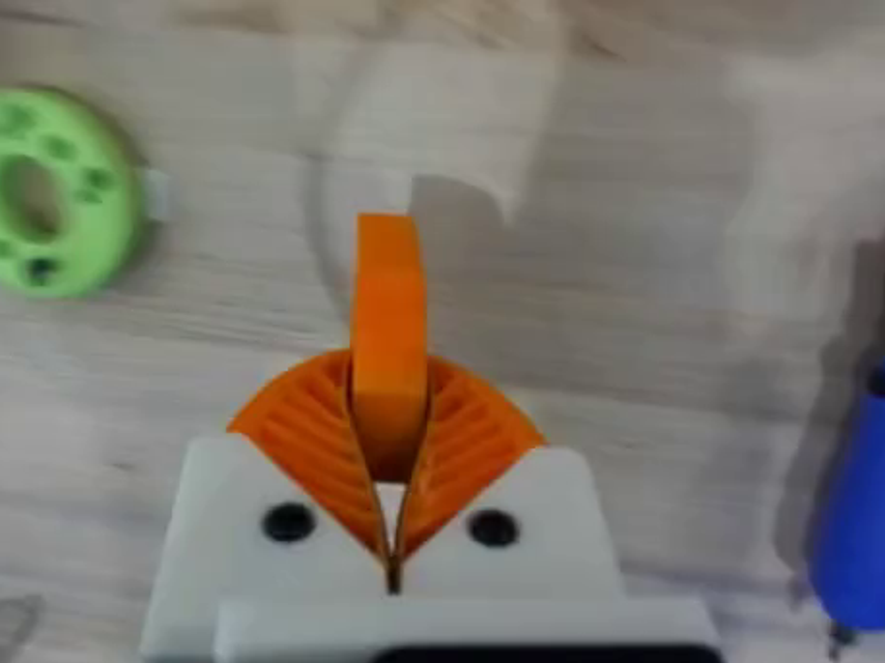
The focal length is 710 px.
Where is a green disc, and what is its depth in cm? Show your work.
Location: (24, 126)
Endpoints: (39, 89), (39, 294)
Size in the image = 294 − 89 = 205 px
Physical size ≈ 8.8 cm
Distance from the camera = focal length × physical size ÷ size in the image = 710 × 8.8 ÷ 205 = 30.5 cm
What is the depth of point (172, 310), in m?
0.334
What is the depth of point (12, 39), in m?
0.298
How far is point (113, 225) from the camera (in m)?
0.301
